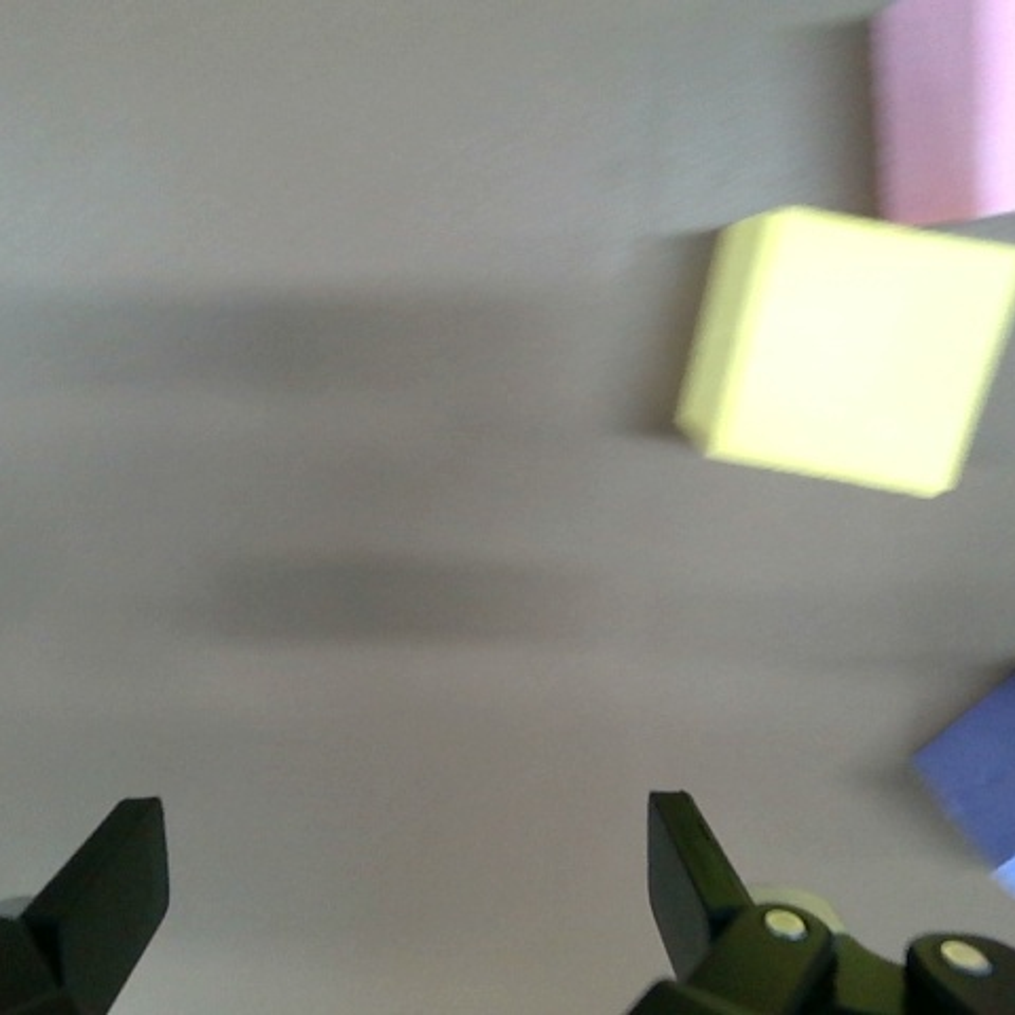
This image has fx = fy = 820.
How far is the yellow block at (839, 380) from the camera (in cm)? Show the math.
True size ~ 6.5 cm
Endpoints: (821, 479), (869, 219)
Size in the image = sqrt((869 - 821)**2 + (479 - 219)**2) = 264 px
Depth = focal length * true size / size in the image = 820 * 6.5 / 264 = 20.2 cm
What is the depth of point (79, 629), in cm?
31.2
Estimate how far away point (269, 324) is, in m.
0.27
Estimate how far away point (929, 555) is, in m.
0.27
